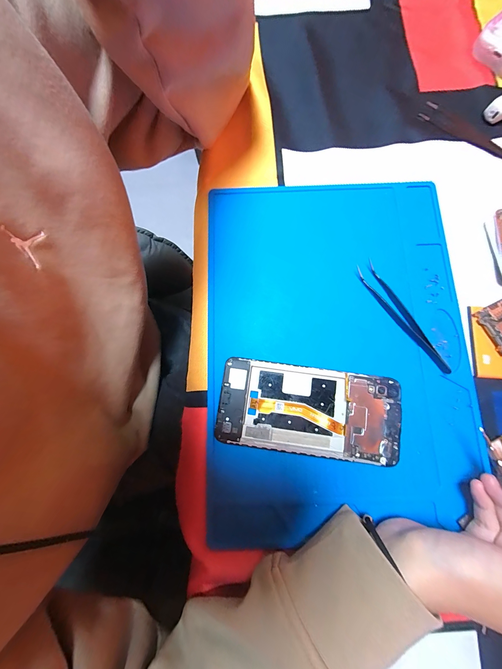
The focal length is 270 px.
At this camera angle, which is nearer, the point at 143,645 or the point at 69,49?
the point at 69,49

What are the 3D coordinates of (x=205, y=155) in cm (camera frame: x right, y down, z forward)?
(-4.8, -18.8, 28.0)

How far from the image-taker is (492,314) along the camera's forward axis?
236 mm

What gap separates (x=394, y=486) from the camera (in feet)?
0.71

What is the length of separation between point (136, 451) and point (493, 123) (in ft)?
1.89

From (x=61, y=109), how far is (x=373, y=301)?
284mm

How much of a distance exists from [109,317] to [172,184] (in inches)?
42.80

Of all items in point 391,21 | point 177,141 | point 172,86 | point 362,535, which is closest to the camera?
point 362,535

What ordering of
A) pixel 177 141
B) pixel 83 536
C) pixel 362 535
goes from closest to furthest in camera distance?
1. pixel 362 535
2. pixel 83 536
3. pixel 177 141

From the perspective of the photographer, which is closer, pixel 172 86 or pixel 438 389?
pixel 172 86

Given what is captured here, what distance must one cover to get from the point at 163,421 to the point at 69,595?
0.644ft

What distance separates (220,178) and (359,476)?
30.5 cm

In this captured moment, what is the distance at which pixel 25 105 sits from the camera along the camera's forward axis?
0.17 meters

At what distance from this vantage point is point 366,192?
26.8cm

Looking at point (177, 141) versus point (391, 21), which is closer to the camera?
point (177, 141)

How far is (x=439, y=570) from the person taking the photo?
5.91 inches

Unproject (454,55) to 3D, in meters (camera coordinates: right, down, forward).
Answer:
(0.239, -0.327, 0.311)

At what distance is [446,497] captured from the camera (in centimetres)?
21.3

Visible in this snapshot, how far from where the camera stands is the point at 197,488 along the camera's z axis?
224mm

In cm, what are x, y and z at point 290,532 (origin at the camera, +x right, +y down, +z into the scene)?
(3.1, 15.4, 20.7)

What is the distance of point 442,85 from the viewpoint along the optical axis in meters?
0.30

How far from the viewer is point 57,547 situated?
20.4 centimetres

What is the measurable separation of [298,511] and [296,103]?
407 millimetres
